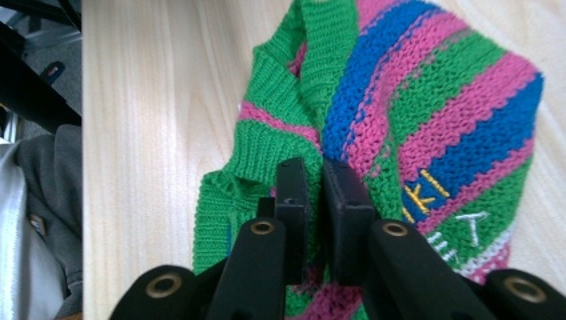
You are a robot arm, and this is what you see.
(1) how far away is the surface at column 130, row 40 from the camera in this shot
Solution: It's 18.4 centimetres away.
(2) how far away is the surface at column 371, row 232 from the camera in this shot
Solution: It's 6.5 centimetres away.
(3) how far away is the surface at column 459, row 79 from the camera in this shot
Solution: It's 10.1 centimetres away.
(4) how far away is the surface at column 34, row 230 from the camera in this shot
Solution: It's 24.1 centimetres away.
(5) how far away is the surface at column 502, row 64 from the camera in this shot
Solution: It's 9.9 centimetres away.
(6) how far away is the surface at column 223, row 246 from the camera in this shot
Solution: It's 11.6 centimetres away.
